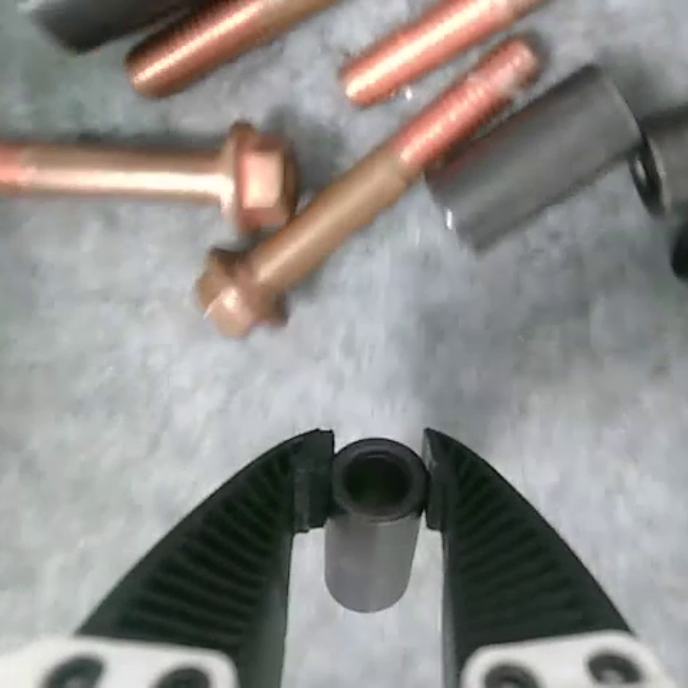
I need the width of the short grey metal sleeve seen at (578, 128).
1.6 centimeters
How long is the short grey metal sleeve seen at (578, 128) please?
3.4 centimeters
